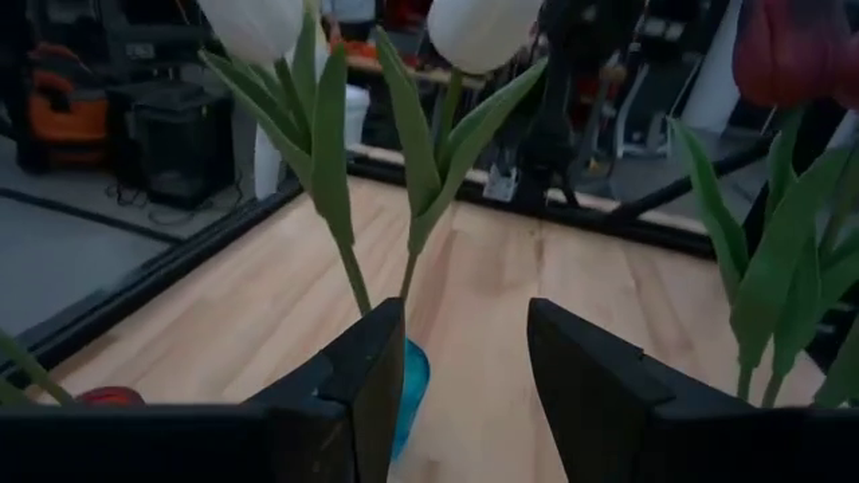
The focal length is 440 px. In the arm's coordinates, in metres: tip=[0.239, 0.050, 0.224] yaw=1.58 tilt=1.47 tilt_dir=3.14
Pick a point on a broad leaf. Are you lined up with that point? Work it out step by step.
Broad leaf: pixel (722, 227)
Where the gripper would land if it went straight down: below the picture
Error right in the picture ≈ 0.113 m
Error up in the picture ≈ 0.079 m
Picture right, in the arm's axes = (cos(yaw), sin(yaw)) = (cos(1.58), sin(1.58)) = (-0.009, 1.000)
Picture up, in the arm's axes = (-sin(yaw), cos(yaw)) = (-1.000, -0.009)
Move = error right * picture right + error up * picture up = 0.113 * (-0.009, 1.000) + 0.079 * (-1.000, -0.009) = (-0.080, 0.112) m
Goal = tip + move = (0.239, 0.050) + (-0.080, 0.112) = (0.159, 0.162) m
Length of the move = sqrt((-0.080)^2 + 0.112^2) = 0.138 m
Lined up (within 0.02 m)? 0.138 >= 0.02, so no
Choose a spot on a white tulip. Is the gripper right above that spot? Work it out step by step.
White tulip: pixel (255, 24)
Where the gripper would land if it went straight down: below the picture
Error right in the picture ≈ -0.080 m
Error up in the picture ≈ 0.073 m
Picture right, in the arm's axes = (cos(yaw), sin(yaw)) = (cos(1.58), sin(1.58)) = (-0.009, 1.000)
Picture up, in the arm's axes = (-sin(yaw), cos(yaw)) = (-1.000, -0.009)
Move = error right * picture right + error up * picture up = -0.080 * (-0.009, 1.000) + 0.073 * (-1.000, -0.009) = (-0.072, -0.081) m
Goal = tip + move = (0.239, 0.050) + (-0.072, -0.081) = (0.167, -0.031) m
Length of the move = sqrt((-0.072)^2 + (-0.081)^2) = 0.108 m
Lined up (within 0.02 m)? 0.108 >= 0.02, so no
